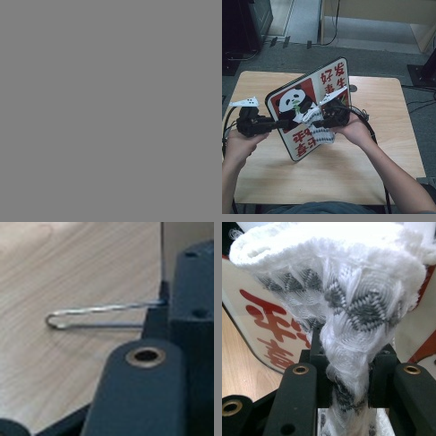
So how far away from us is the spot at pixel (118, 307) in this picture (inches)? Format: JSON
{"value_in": 12.6}

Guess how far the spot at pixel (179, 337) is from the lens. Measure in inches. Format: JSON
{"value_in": 3.4}

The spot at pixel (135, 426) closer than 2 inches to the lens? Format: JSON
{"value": false}

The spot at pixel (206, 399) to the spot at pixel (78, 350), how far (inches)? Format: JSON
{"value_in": 8.5}

